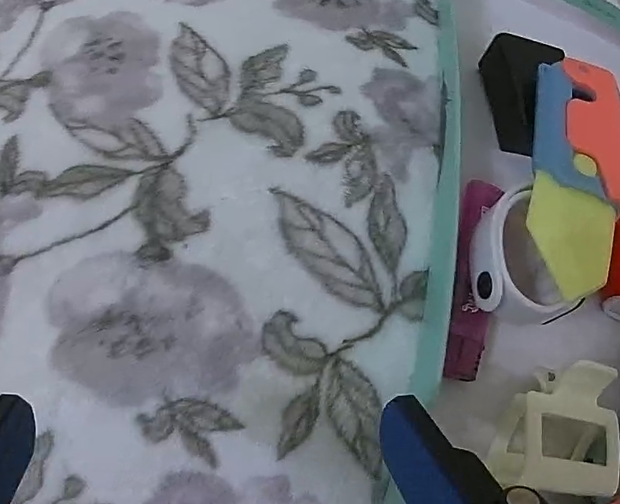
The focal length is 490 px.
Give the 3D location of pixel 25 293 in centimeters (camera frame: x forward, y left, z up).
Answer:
(16.0, 10.7, -1.5)

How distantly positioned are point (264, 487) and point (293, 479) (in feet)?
0.034

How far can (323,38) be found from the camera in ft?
0.726

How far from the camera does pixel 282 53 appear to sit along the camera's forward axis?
0.703ft

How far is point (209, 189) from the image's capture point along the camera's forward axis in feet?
0.609

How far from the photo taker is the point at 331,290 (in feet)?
0.592

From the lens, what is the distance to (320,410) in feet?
0.542

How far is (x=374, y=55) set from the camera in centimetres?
22.2

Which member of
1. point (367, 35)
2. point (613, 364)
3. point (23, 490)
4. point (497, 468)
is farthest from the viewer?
point (367, 35)

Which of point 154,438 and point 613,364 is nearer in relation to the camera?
point 154,438

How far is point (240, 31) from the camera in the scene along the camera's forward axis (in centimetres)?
21.5

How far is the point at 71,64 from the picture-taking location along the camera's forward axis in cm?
19.7

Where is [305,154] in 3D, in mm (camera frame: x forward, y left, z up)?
(197, 1, 40)

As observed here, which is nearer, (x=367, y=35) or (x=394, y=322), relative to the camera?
(x=394, y=322)

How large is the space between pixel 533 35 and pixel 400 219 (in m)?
0.161

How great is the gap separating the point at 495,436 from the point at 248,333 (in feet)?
0.344

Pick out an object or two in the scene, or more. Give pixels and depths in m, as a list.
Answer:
- fleecy blanket [49, 218]: 0.171 m

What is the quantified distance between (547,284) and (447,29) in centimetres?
12.7
